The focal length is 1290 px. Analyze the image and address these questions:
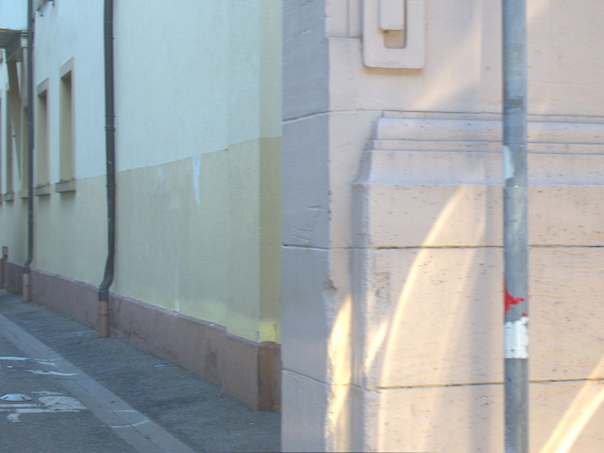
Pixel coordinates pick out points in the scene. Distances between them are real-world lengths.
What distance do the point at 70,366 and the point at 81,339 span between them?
231cm

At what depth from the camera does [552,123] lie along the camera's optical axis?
3.43 meters

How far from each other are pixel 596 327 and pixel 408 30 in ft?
3.01

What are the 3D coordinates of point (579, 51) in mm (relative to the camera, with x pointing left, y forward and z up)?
(-750, 3489, 469)

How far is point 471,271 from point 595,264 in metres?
0.35

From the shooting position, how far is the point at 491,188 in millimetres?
3267

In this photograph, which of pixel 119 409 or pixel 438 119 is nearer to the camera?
pixel 438 119

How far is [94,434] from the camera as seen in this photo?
7624mm

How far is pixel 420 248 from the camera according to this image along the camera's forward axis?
323 centimetres

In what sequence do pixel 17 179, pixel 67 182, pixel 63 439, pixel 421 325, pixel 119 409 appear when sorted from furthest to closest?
pixel 17 179 > pixel 67 182 > pixel 119 409 > pixel 63 439 > pixel 421 325

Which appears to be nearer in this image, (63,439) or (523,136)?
(523,136)

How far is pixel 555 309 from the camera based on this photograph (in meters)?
3.33

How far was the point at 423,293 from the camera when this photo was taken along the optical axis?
10.6 ft

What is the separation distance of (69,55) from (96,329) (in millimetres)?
5273

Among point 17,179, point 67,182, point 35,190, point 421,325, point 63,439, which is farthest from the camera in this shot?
point 17,179

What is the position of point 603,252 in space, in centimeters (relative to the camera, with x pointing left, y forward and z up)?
(-80, 341, -7)

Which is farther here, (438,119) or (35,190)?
(35,190)

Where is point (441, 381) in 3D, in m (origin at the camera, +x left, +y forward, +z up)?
(-0.35, 3.26, -0.39)

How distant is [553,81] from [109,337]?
1065 centimetres

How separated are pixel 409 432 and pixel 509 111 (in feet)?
2.87

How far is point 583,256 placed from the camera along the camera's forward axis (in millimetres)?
3342

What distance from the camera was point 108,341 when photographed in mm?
13395

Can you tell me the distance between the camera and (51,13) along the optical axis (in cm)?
2090
